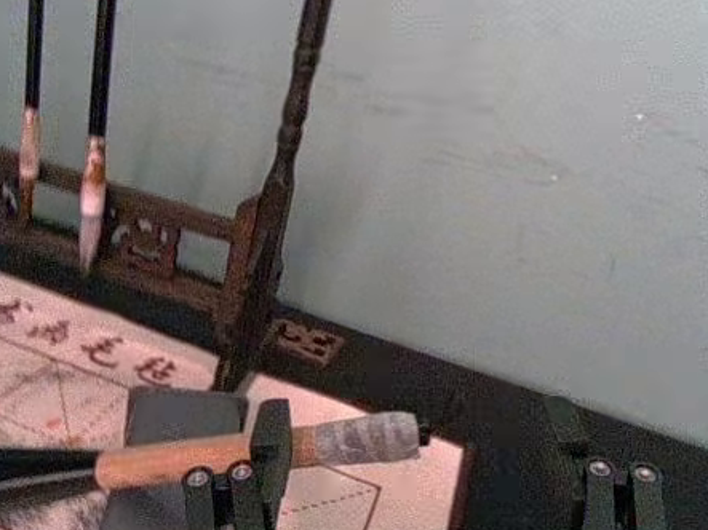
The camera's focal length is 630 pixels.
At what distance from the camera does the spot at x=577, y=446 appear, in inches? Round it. 6 in
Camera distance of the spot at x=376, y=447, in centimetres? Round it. 20 cm
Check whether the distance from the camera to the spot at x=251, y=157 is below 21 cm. No
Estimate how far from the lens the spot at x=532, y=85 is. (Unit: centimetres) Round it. 38 cm
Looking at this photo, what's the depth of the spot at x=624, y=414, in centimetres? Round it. 44 cm
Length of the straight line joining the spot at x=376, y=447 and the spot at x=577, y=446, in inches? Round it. 3 in
